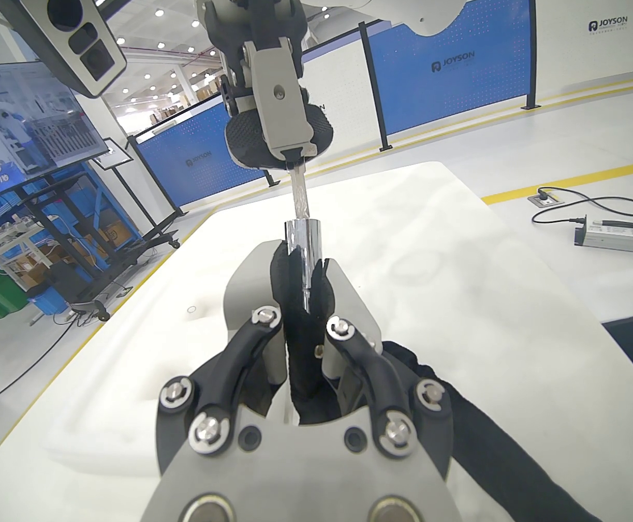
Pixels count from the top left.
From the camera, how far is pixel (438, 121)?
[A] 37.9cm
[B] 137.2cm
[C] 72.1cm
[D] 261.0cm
[D] 261.0cm
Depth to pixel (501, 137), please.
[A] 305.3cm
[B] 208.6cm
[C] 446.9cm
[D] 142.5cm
[B] 208.6cm
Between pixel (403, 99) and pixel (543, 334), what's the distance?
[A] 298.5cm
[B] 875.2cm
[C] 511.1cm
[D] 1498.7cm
[A] 298.5cm
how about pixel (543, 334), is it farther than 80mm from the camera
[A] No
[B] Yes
[B] Yes
